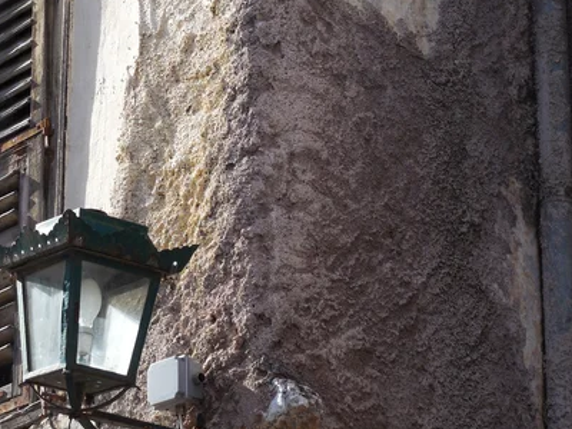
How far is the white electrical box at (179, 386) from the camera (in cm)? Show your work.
Edges: (146, 383), (204, 383)
True size ≈ 15.0 cm
Size in the image = 204 − 146 = 58 px
Focal length ≈ 1960 px
Depth = focal length × true size / size in the image = 1960 × 15.0 / 58 = 506.9 cm
